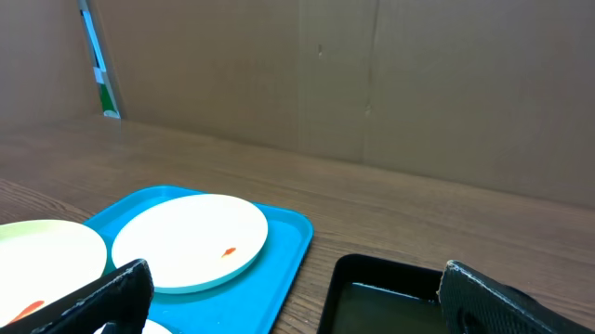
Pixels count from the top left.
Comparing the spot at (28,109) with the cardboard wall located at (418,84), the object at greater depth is the spot at (28,109).
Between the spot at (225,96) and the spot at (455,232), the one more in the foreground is the spot at (455,232).
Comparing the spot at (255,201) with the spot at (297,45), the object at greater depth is the spot at (297,45).
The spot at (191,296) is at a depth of 31.5 centimetres.
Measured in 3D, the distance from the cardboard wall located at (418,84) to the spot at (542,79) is 17.8 centimetres.
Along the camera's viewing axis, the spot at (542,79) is 45.9 centimetres out.
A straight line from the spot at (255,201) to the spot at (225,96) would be 34.7 centimetres long.
